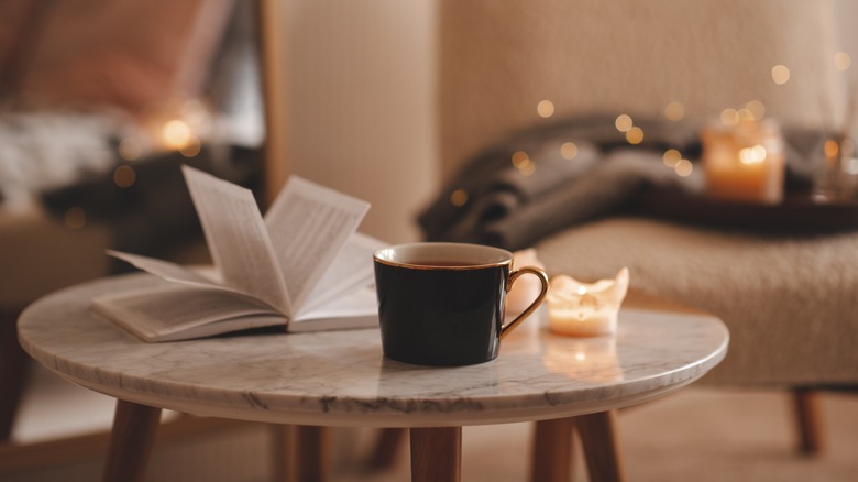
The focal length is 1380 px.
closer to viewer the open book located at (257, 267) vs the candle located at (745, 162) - the open book
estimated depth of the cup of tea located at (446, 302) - 946 millimetres
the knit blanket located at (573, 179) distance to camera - 1586 millimetres
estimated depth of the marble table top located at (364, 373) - 938 millimetres
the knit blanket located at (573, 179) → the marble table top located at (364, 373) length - 700 millimetres
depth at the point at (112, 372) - 925 millimetres
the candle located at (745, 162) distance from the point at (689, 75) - 445 millimetres
